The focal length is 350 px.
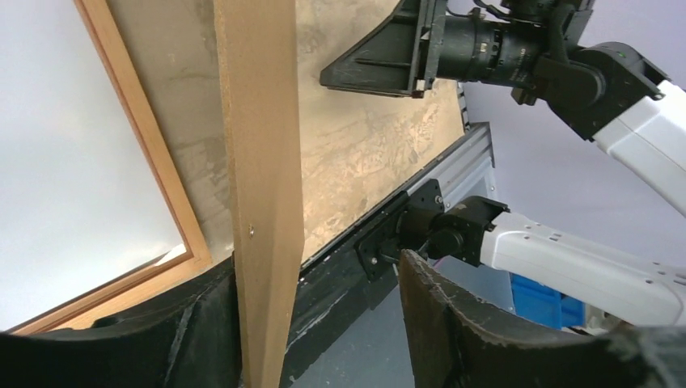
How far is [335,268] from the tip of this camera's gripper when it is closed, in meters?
0.32

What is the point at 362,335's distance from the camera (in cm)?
50.7

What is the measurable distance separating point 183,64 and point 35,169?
0.14 metres

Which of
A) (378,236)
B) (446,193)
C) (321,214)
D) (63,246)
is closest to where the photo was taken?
(63,246)

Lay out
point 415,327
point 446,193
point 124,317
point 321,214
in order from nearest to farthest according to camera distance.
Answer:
point 124,317 < point 415,327 < point 321,214 < point 446,193

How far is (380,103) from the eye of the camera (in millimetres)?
479

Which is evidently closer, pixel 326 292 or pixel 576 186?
pixel 326 292

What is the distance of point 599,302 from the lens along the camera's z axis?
341mm

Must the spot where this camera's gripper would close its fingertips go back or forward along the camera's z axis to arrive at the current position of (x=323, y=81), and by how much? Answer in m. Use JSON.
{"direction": "forward", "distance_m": 0.152}

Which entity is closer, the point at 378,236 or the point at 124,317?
the point at 124,317

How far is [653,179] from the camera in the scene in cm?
27.7

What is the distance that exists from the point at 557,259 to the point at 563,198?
0.35 metres

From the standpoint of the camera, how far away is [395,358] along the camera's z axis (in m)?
0.57

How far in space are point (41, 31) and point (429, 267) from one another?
1.011ft

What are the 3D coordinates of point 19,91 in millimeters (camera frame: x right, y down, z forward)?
(-228, -73, 238)

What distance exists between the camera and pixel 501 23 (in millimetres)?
314

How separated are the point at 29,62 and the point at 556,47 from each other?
40.3 centimetres

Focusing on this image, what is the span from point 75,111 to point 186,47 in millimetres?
104

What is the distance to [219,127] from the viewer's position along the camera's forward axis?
0.33m

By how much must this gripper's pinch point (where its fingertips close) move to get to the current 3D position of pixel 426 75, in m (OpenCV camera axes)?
(0.078, -0.132, 0.160)

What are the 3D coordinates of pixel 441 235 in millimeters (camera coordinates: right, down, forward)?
(117, 48, 437)

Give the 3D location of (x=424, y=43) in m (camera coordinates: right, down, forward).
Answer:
(0.064, -0.131, 0.294)

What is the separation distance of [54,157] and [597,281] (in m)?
0.48

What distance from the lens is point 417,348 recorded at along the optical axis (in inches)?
4.46

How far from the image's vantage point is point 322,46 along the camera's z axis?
1.325 ft

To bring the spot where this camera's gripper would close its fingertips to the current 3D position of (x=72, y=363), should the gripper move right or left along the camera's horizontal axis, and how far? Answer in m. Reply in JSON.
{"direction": "left", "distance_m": 0.029}
